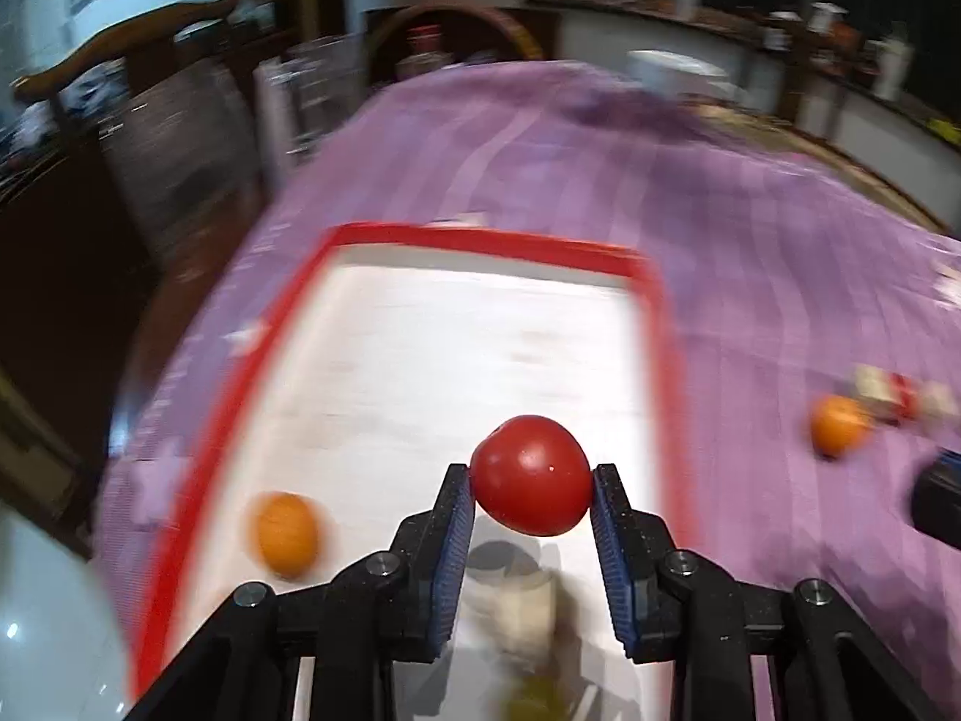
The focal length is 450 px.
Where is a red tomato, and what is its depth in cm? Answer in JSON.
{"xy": [528, 470], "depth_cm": 10.7}
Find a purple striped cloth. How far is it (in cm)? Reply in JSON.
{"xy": [792, 282], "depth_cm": 31.1}
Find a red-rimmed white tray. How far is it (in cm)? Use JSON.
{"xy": [406, 338], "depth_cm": 24.4}
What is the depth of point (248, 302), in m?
0.255
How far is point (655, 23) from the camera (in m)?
1.187
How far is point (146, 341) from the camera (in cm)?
26.5
